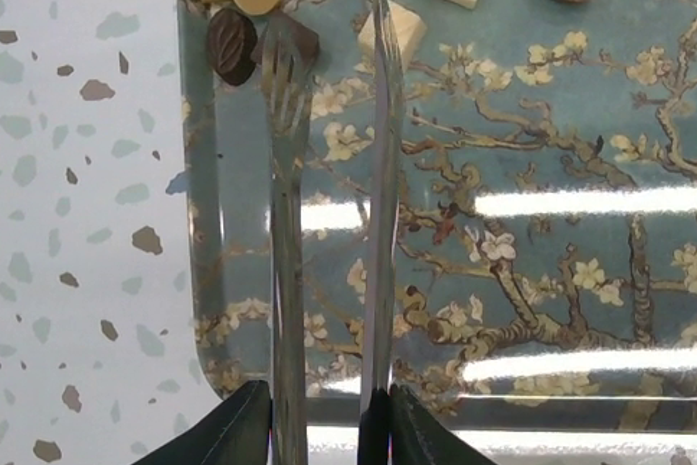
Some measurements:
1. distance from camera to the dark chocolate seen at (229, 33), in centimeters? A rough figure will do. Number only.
28
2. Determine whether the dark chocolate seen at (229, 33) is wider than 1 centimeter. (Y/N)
Y
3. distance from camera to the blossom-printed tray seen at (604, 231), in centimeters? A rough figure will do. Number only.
27
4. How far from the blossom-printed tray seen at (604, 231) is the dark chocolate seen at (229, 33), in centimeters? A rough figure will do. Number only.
21
